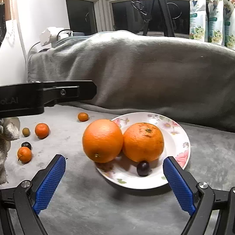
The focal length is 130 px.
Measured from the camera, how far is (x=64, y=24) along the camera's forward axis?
547 mm

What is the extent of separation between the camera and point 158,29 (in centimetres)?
109.8

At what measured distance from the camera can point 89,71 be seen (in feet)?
1.08

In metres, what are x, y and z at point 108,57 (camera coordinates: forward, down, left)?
(0.296, -0.144, 0.019)

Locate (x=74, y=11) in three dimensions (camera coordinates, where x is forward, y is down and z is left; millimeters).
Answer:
(684, -751, 296)

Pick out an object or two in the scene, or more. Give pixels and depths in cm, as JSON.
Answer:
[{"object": "green fruit", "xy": [26, 131], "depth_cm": 31.5}, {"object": "white floral plate", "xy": [179, 128], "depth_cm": 24.5}, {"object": "dark grape", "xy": [143, 168], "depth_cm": 19.7}]

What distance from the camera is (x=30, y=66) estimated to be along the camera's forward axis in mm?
405

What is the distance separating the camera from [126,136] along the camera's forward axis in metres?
0.22

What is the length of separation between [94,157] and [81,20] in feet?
3.29

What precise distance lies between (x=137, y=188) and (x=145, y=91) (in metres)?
0.21

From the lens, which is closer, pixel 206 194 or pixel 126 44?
pixel 206 194

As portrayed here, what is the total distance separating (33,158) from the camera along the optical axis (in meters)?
0.26

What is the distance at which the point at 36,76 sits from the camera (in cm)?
41.7

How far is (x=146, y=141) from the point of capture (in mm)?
198

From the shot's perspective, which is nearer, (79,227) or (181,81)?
(79,227)

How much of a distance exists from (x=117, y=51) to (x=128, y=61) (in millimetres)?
38

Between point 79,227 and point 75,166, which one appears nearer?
point 79,227

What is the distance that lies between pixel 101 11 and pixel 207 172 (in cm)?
116.3
